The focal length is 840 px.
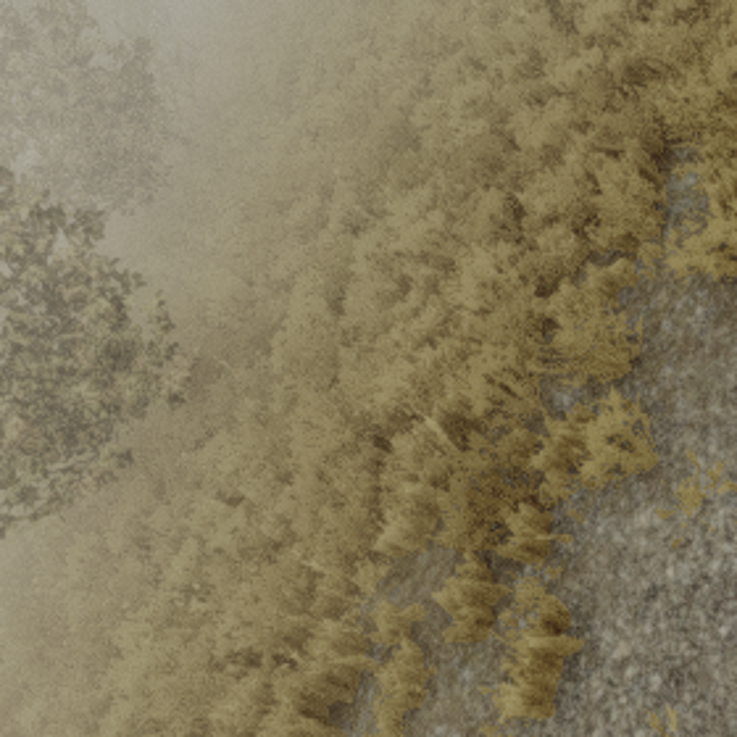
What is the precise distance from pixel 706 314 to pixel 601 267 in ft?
4.15

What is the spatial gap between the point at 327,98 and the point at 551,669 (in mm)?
9133

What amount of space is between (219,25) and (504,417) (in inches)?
976

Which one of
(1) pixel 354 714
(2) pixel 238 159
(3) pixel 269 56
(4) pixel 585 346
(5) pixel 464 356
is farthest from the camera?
(3) pixel 269 56

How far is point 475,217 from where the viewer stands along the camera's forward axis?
25.5 ft

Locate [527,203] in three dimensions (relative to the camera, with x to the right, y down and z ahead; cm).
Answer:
(135, -140, 691)

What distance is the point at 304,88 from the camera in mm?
14029

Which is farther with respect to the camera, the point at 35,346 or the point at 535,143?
the point at 35,346

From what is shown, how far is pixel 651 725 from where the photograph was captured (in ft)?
13.4

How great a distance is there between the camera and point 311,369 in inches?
353

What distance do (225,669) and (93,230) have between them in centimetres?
584

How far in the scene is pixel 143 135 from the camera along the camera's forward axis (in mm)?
16816

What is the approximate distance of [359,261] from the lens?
8.57m

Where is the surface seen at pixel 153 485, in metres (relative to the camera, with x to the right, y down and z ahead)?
(-2.27, 1.15, 10.32)

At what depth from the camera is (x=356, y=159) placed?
33.3 feet

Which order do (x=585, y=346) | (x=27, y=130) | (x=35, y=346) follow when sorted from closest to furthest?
(x=585, y=346) < (x=35, y=346) < (x=27, y=130)

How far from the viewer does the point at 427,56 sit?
401 inches

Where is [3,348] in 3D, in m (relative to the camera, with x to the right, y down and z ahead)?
(-3.84, -0.35, 10.04)

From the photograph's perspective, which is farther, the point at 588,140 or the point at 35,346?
the point at 35,346

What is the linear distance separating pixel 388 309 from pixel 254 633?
3010 millimetres

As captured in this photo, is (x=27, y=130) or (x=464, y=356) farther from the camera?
(x=27, y=130)

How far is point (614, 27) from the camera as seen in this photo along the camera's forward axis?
23.1 feet

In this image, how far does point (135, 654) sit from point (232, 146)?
1027 cm
